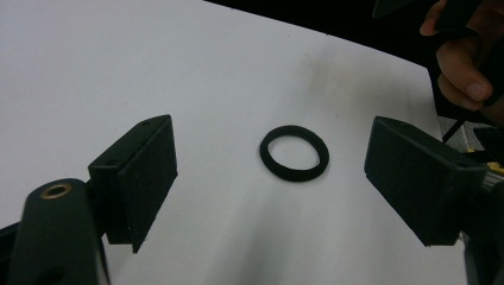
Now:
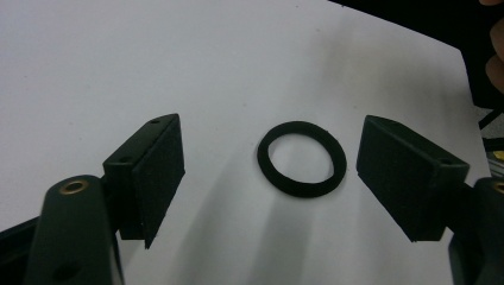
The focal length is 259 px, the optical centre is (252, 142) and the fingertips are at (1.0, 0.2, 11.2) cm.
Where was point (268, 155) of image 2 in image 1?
[269, 151]
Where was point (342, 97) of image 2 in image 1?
[327, 108]
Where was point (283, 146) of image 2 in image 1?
[279, 145]
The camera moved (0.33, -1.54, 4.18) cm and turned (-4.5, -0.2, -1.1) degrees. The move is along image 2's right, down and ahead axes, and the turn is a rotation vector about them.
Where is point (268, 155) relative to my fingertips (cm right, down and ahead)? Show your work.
In image 1: (269, 151)
Lens distortion: small
Corrected for the turn = (269, 151) rotated by (4.5, 0.2, 1.1) degrees = (270, 131)
Parallax in y = 131 - 155 = -24 px
Pixels from centre = 131 - 142 = -11 px
Depth = (focal length * move down - pixels from centre * move ahead) / parallax = (259 * (-1.54) - (-11) * 4.18) / (-24) = (-398.86 - (-45.98)) / (-24) = -352.88 / (-24) = 14.7 cm
Right of the camera = (x - centre x) * depth / focal length = (268 - 252) * 14.7 / 259 = 0.9 cm
Down from the camera = (y - centre y) * depth / focal length = (155 - 142) * 14.7 / 259 = 0.7 cm
From the fingertips = (right, down, depth) - fingertips = (0.9, 0.7, 14.7) - (1.0, 0.2, 11.2) = (-0.1, 0.5, 3.5) cm
Between the fingers? no
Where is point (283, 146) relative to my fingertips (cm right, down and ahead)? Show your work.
In image 1: (279, 145)
Lens distortion: small
Corrected for the turn = (279, 145) rotated by (4.5, 0.2, 1.1) degrees = (280, 125)
Parallax in y = 125 - 146 = -21 px
Pixels from centre = 125 - 142 = -17 px
Depth = (focal length * move down - pixels from centre * move ahead) / parallax = (259 * (-1.54) - (-17) * 4.18) / (-21) = (-398.86 - (-71.06)) / (-21) = -327.8 / (-21) = 15.6 cm
Right of the camera = (x - centre x) * depth / focal length = (283 - 252) * 15.6 / 259 = 1.9 cm
Down from the camera = (y - centre y) * depth / focal length = (146 - 142) * 15.6 / 259 = 0.2 cm
From the fingertips = (right, down, depth) - fingertips = (1.9, 0.2, 15.6) - (1.0, 0.2, 11.2) = (0.9, 0.0, 4.4) cm
Between the fingers? no
